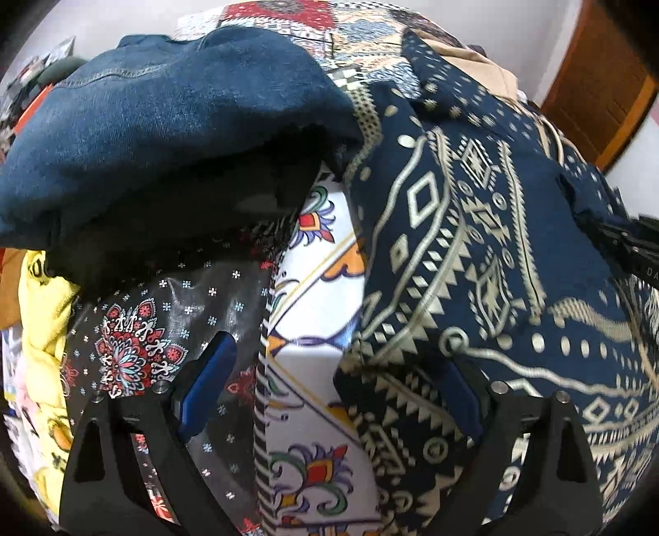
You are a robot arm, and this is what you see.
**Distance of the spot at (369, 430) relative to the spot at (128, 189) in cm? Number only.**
16.0

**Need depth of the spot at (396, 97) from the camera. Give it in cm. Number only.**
12.2

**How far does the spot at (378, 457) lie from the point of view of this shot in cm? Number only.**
8.6

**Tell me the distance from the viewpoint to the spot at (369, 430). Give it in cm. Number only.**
9.4

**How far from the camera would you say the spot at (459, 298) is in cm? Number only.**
9.2

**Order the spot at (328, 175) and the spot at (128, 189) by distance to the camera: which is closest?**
spot at (128, 189)

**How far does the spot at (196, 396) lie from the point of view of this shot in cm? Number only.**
6.7

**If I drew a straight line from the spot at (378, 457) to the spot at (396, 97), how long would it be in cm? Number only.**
18.8

